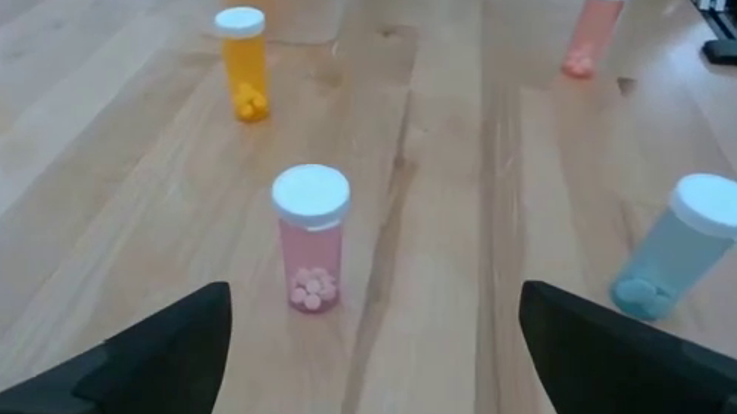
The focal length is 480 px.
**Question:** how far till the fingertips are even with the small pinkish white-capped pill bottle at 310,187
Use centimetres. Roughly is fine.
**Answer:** 6

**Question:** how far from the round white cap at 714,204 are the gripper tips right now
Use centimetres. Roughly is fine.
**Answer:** 13

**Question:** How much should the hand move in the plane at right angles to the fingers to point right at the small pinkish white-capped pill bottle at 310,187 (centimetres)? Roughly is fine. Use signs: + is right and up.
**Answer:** (-2, 1)

